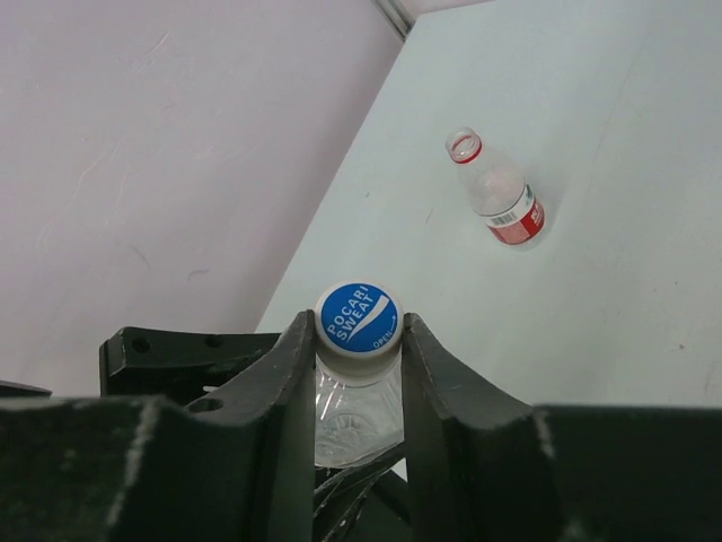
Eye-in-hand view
measured depth of the spot at column 382, row 209: 69.3 cm
closer to viewer the spot at column 16, row 137 vs the spot at column 237, row 51: The spot at column 16, row 137
camera-to-spot at column 214, row 154 distance: 71.1 cm
lens-to-spot at column 29, row 204 distance: 56.8 cm
camera depth of the spot at column 689, row 517: 2.9 cm
the spot at column 423, row 444 camera distance: 7.8 cm
Euclidean distance the spot at column 689, row 517 to the spot at column 423, row 444: 5.2 cm
